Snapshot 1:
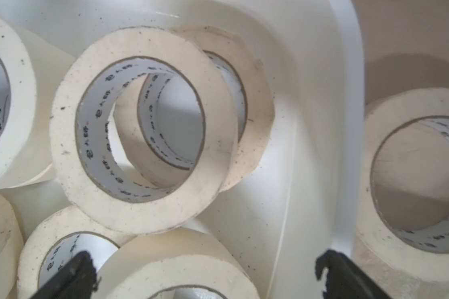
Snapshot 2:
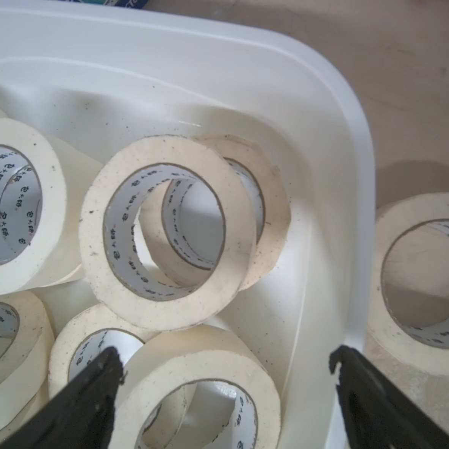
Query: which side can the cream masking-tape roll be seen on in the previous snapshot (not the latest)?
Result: left
